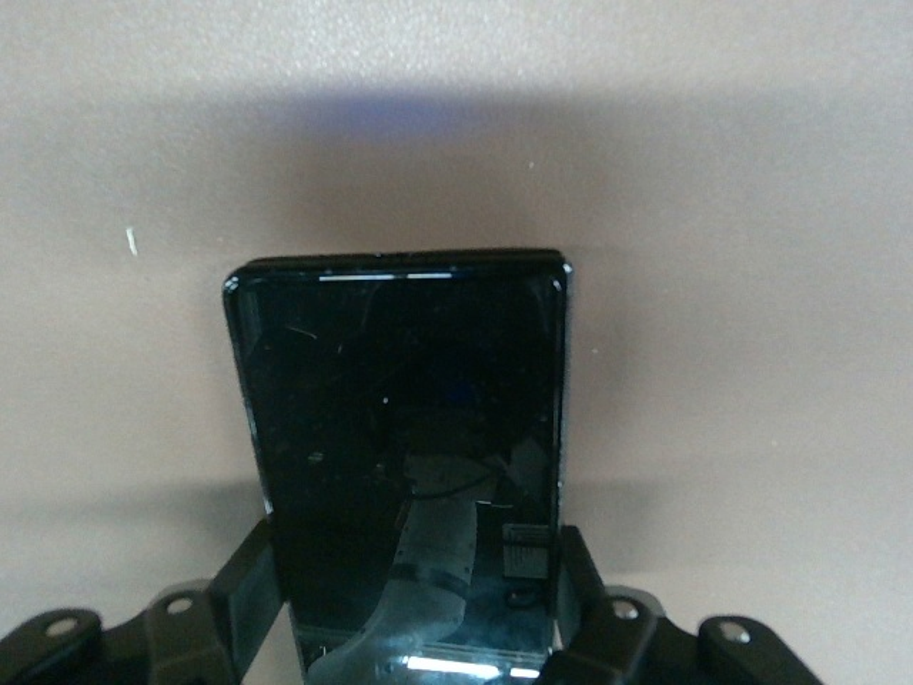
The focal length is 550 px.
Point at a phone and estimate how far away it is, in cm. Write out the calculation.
Pixel: (401, 374)
Edges: (258, 468), (561, 466)
Size in pixels = sqrt((561 - 258)^2 + (468 - 466)^2) = 303 px
Physical size: about 7.0 cm
Depth = focal length * physical size / size in pixels = 550 * 7.0 / 303 = 12.7 cm
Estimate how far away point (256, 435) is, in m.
0.13
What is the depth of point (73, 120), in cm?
10.7
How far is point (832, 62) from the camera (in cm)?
10.7
